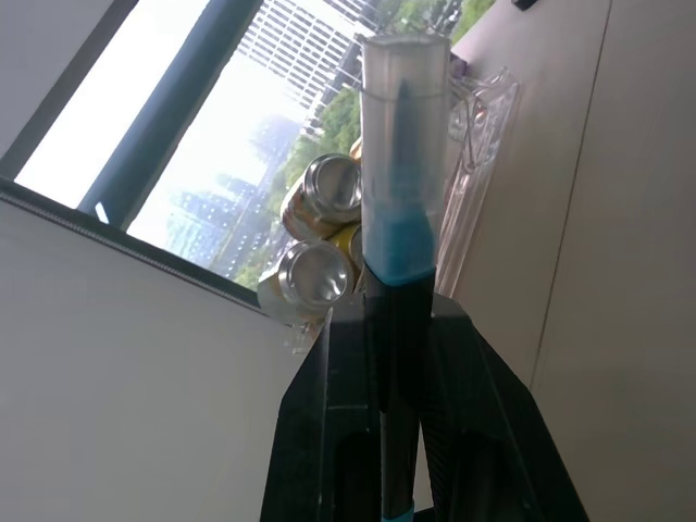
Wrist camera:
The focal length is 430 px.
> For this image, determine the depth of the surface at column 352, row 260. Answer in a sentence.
Measured from the camera, the surface at column 352, row 260 is 0.352 meters away.
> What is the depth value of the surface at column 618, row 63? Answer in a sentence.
The camera is separated from the surface at column 618, row 63 by 0.283 meters.
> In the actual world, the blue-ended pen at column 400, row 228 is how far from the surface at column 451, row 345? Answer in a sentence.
From the blue-ended pen at column 400, row 228 to the surface at column 451, row 345 it is 0.022 meters.
